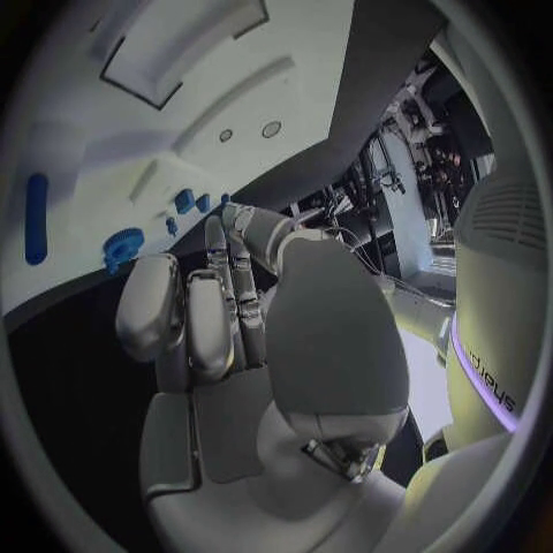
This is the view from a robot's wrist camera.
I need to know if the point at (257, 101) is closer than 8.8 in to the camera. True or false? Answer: True.
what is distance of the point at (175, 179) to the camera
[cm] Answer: The point at (175, 179) sits about 13.3 cm away.
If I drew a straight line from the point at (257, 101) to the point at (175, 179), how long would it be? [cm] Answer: I get 10.2 cm.
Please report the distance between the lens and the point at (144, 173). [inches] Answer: Somewhere near 3.9 in.
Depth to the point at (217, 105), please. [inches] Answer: About 3.3 in from the camera.
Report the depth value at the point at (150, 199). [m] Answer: It's 0.134 m away.
